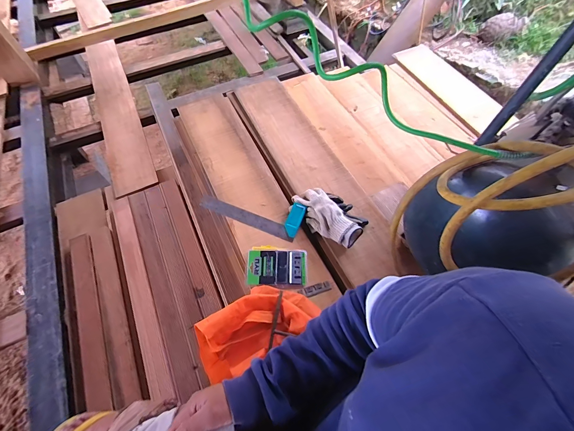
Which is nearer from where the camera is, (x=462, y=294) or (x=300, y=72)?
(x=462, y=294)

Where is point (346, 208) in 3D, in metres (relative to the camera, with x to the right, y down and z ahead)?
(0.167, -0.019, 0.803)

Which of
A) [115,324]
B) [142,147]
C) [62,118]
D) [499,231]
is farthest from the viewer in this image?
[62,118]

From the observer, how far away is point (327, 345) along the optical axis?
1.301 ft

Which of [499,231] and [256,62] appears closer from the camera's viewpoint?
[499,231]

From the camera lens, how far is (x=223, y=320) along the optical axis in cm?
62.9

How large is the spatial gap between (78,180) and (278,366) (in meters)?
2.245

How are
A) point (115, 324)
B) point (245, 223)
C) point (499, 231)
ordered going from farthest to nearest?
point (115, 324), point (245, 223), point (499, 231)

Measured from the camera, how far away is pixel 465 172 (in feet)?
1.642

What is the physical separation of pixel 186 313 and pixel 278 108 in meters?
0.803

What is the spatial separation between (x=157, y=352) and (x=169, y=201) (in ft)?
1.901

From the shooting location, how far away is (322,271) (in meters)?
0.756

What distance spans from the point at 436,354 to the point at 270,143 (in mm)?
870

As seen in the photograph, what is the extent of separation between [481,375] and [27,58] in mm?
2253

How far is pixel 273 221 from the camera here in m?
0.822

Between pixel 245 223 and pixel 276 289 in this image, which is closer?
pixel 276 289

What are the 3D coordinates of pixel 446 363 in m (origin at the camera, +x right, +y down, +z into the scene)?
(0.111, 0.104, 0.201)

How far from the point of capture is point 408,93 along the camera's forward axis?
124.2 cm

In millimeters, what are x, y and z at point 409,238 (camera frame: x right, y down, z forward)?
(281, 53, 659)

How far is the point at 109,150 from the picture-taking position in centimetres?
140.4

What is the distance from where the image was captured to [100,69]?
181.4 cm

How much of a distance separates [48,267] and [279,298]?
896 millimetres

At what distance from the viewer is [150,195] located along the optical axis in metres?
1.236
